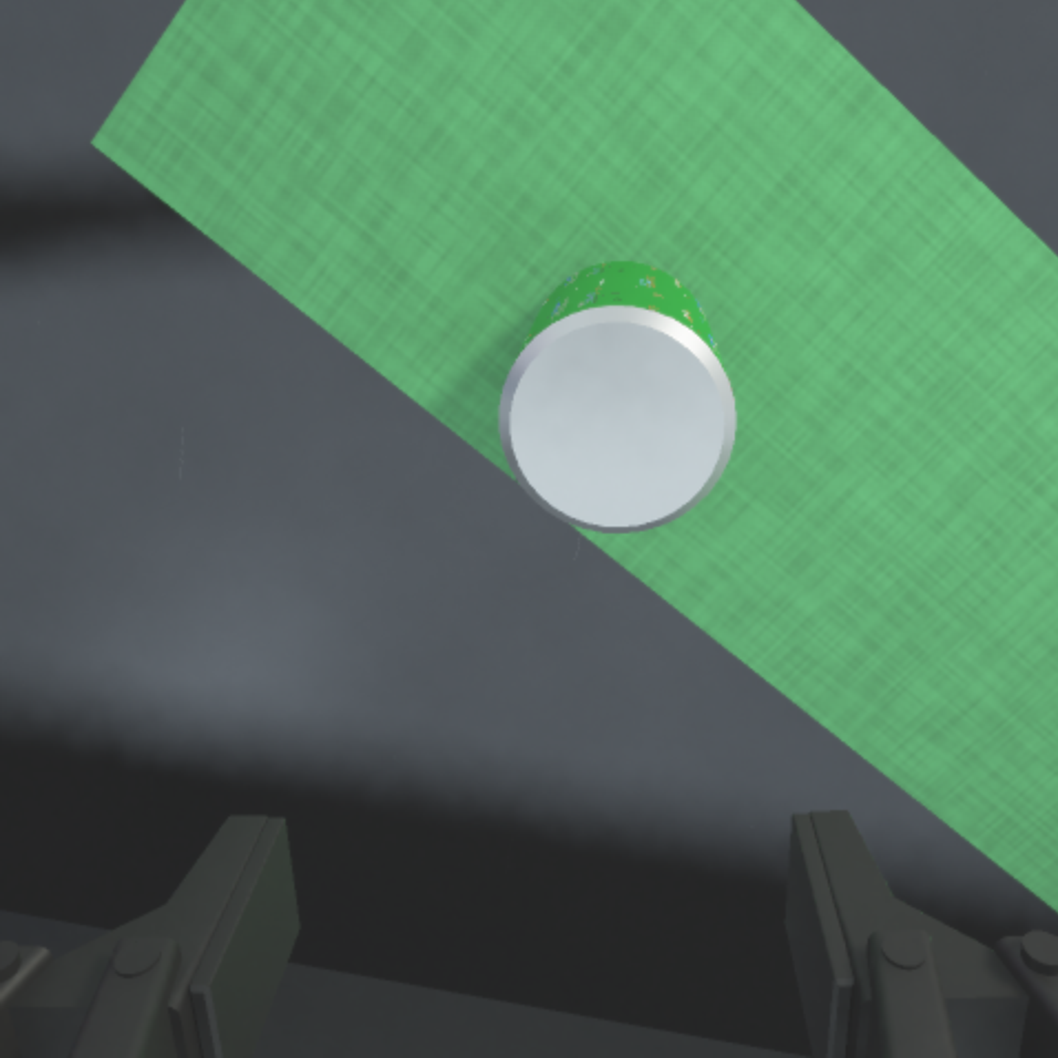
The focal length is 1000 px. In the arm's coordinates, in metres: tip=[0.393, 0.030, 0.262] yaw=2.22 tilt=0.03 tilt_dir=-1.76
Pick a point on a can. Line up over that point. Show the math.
Can: at (618, 401)
Going straight down, the gripper lands at: (594, 446)
Error right in the picture ≈ 0.007 m
Error up in the picture ≈ 0.015 m
Picture right, in the arm's axes = (cos(yaw), sin(yaw)) = (cos(2.22), sin(2.22)) = (-0.605, 0.797)
Picture up, in the arm's axes = (-sin(yaw), cos(yaw)) = (-0.797, -0.605)
Move = error right × picture right + error up × picture up = 0.007 × (-0.605, 0.797) + 0.015 × (-0.797, -0.605) = (-0.016, -0.003) m
New position = tip + move = (0.393, 0.030) + (-0.016, -0.003) = (0.377, 0.027) m
Length of the move = √((-0.016)² + (-0.003)²) = 0.016 m
Lined up before the move (within 0.02 m)? 0.016 < 0.02, so yes
